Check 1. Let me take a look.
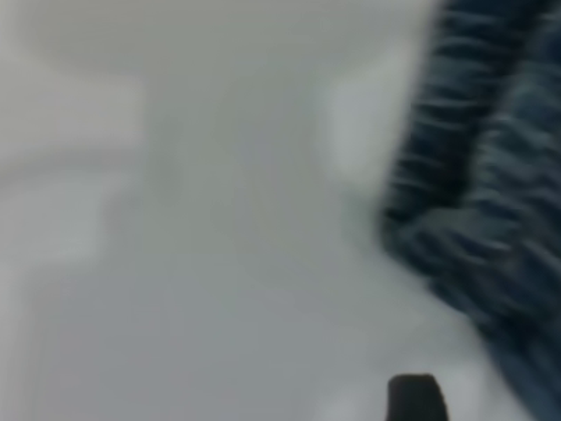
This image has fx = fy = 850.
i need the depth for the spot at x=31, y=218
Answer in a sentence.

The distance between the camera and the spot at x=31, y=218 comes out to 28.2 cm.

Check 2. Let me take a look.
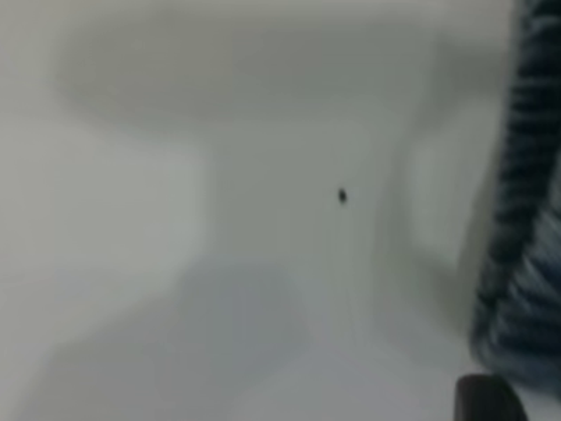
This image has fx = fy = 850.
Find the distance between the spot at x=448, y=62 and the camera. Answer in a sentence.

From the viewpoint of this photo, the spot at x=448, y=62 is 30.1 cm away.

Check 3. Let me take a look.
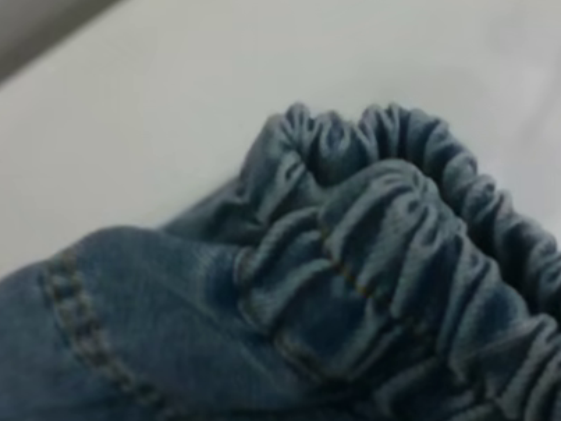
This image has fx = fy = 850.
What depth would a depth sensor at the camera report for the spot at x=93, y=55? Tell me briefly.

The scene depth at the spot at x=93, y=55 is 46.7 cm.

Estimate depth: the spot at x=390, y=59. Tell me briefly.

The depth of the spot at x=390, y=59 is 47.9 cm.

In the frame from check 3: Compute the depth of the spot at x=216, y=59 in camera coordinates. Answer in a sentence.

The z-distance from the camera to the spot at x=216, y=59 is 47.1 cm.

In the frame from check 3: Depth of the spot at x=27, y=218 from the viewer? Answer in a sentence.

The distance from the camera to the spot at x=27, y=218 is 42.4 cm.

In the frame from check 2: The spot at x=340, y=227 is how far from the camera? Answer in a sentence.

From where the picture was taken, the spot at x=340, y=227 is about 29.5 cm away.

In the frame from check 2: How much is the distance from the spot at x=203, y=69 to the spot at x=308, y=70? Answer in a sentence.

Between the spot at x=203, y=69 and the spot at x=308, y=70, the distance is 3.6 cm.

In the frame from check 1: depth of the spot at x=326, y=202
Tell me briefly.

The scene depth at the spot at x=326, y=202 is 27.4 cm.

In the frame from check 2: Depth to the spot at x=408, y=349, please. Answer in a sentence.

The distance between the camera and the spot at x=408, y=349 comes out to 29.1 cm.

